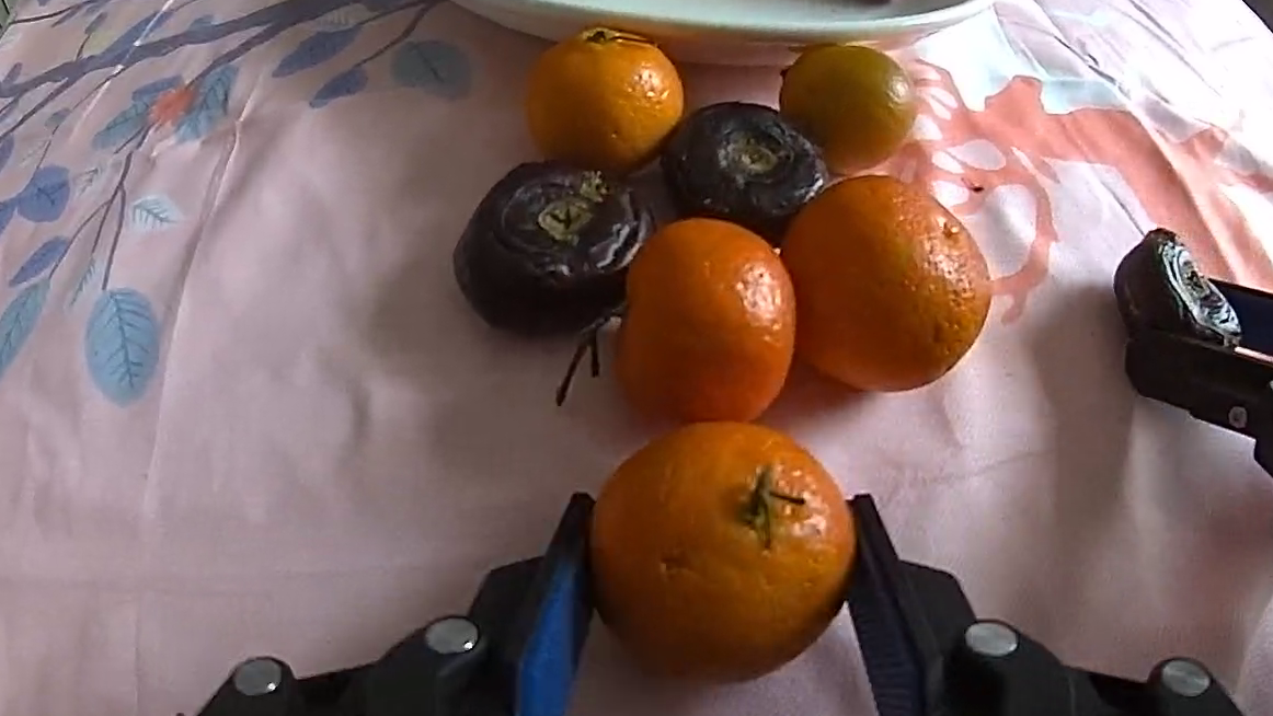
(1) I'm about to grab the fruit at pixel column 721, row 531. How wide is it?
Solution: The fruit at pixel column 721, row 531 is roughly 40mm across.
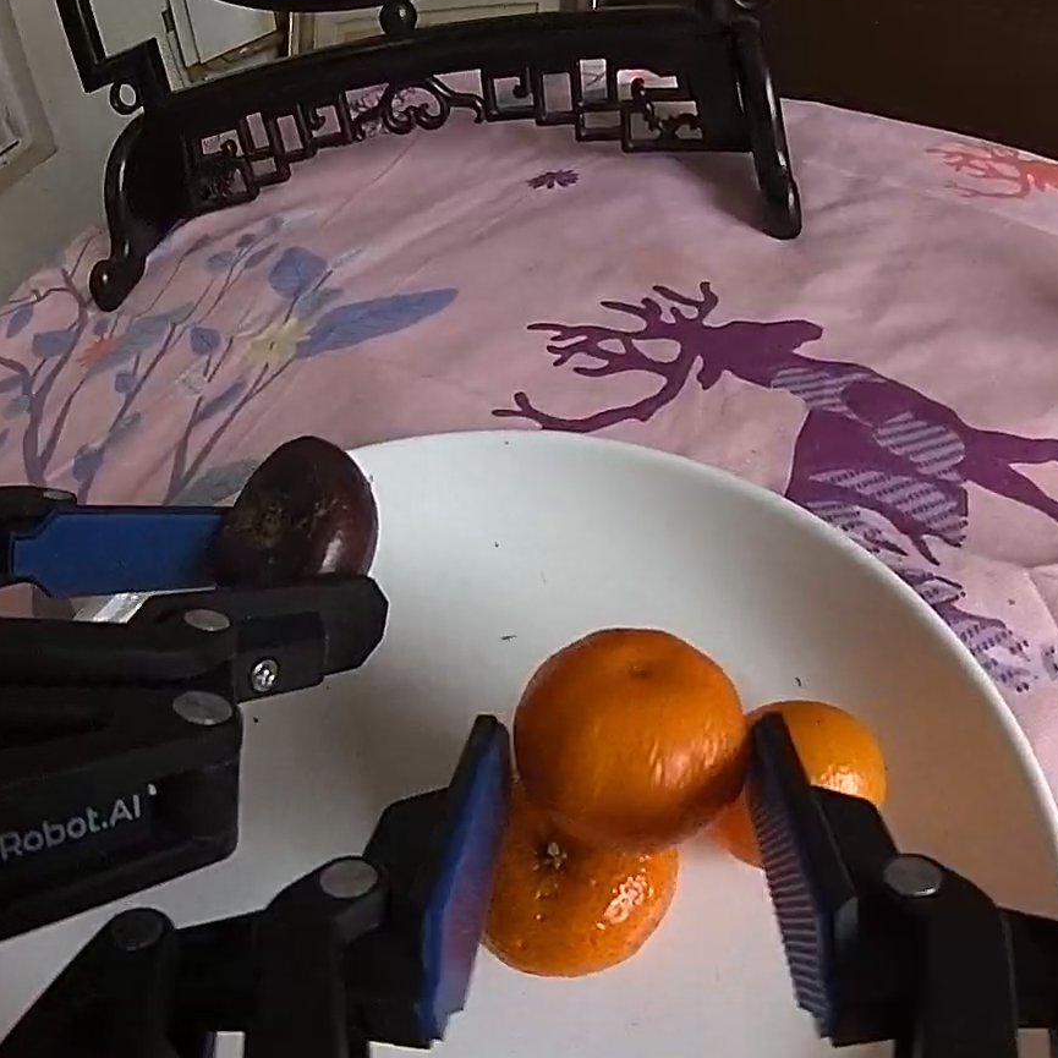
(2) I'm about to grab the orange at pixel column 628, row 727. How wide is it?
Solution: The orange at pixel column 628, row 727 is roughly 34mm across.
